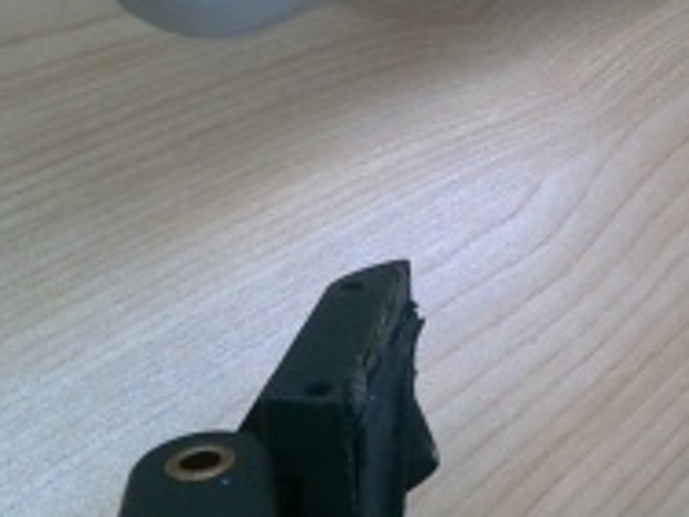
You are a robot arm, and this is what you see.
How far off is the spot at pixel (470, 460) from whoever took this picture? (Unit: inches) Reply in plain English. Measured from the camera, the spot at pixel (470, 460) is 6.4 inches away.
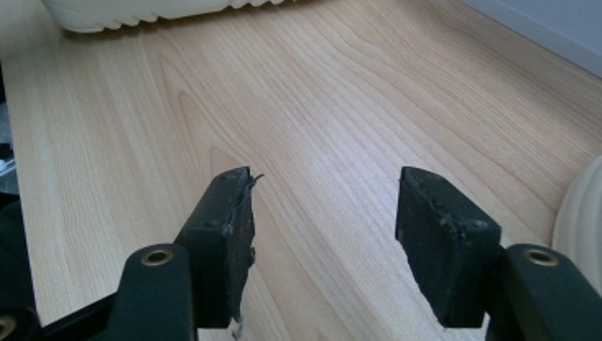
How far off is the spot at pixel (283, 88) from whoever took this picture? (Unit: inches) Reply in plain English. Measured from the camera, the spot at pixel (283, 88) is 9.5 inches away.
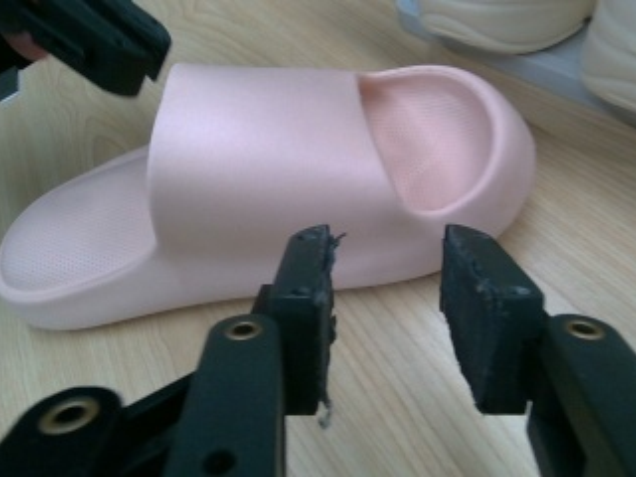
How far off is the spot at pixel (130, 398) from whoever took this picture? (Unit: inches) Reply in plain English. Measured from the camera, the spot at pixel (130, 398) is 7.6 inches away.
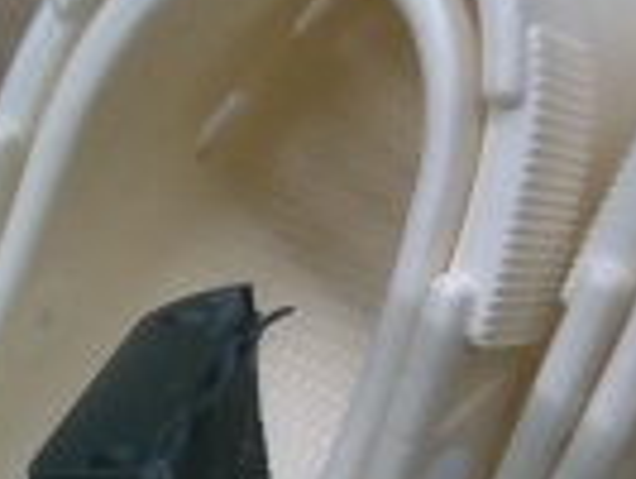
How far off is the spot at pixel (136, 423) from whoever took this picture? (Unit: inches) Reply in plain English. Measured from the camera, the spot at pixel (136, 423) is 3.1 inches away.
